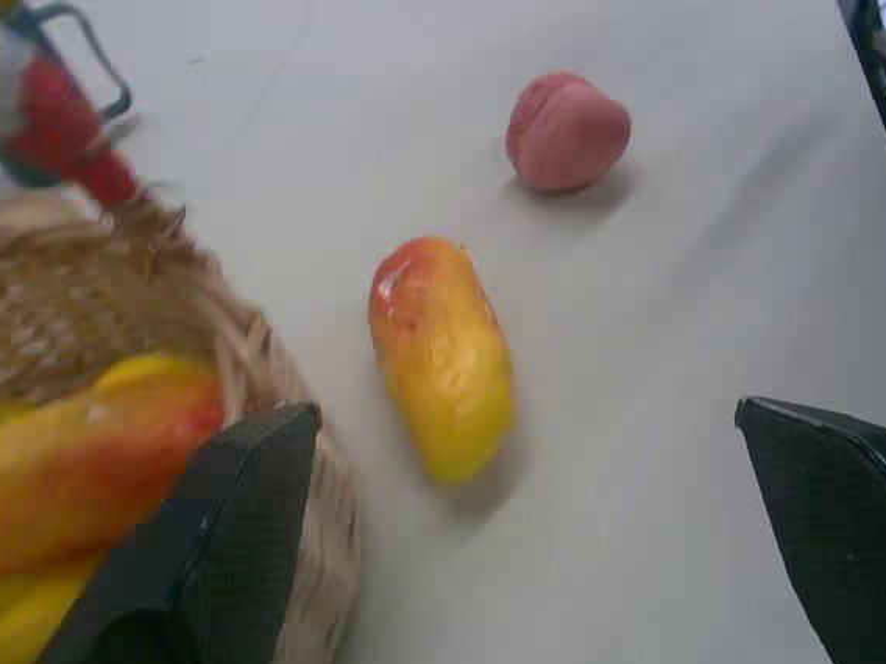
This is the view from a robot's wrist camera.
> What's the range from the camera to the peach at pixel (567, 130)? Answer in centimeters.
30.8 cm
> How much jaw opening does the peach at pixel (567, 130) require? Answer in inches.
2.4 in
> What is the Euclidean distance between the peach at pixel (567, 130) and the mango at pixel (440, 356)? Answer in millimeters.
153 mm
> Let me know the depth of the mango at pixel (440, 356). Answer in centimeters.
22.9 cm
